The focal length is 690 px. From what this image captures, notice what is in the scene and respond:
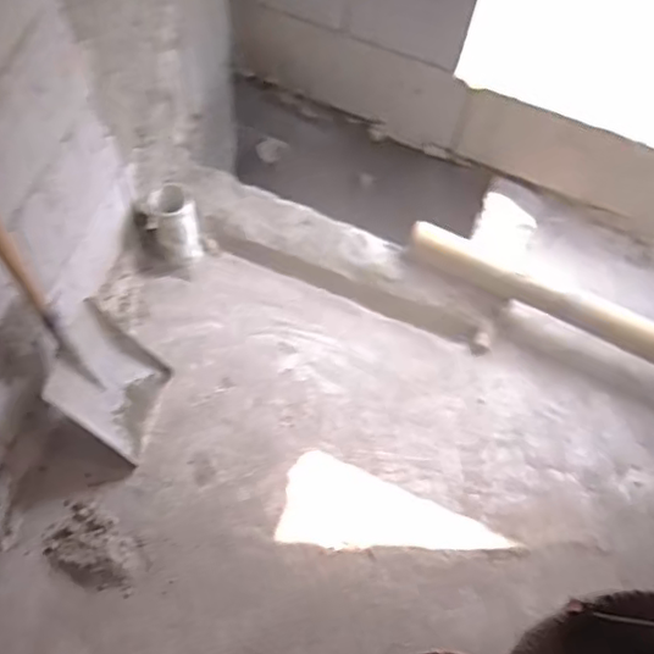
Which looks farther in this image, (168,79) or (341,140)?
(341,140)

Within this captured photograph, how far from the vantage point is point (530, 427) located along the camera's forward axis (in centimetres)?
151.7

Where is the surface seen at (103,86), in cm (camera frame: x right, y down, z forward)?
(-40.2, -40.8, 130.1)

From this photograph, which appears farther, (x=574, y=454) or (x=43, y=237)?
(x=574, y=454)

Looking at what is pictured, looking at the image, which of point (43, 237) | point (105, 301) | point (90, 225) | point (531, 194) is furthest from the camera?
point (531, 194)

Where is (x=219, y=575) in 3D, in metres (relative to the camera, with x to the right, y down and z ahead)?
(-0.214, 0.491, 1.284)

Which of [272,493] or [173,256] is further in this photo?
[173,256]

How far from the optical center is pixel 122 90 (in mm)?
1365

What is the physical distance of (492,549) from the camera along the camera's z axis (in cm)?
133.9

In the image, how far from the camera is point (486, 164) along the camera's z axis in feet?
5.793

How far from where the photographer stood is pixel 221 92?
75.32 inches

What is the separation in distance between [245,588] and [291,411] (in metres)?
0.398

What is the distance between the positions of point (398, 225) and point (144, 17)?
0.864 metres

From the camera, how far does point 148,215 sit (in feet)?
5.161

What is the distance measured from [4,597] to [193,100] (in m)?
1.153

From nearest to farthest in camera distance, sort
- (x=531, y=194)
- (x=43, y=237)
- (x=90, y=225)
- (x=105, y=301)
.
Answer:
(x=43, y=237) < (x=90, y=225) < (x=105, y=301) < (x=531, y=194)

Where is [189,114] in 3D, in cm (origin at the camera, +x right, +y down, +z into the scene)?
(-32.3, -46.2, 168.6)

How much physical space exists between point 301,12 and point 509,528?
3.996ft

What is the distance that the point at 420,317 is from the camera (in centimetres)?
168.5

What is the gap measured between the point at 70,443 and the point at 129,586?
1.062 feet

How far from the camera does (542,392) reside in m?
1.584

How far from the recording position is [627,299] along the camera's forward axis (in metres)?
1.834

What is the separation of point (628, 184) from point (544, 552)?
32.97 inches
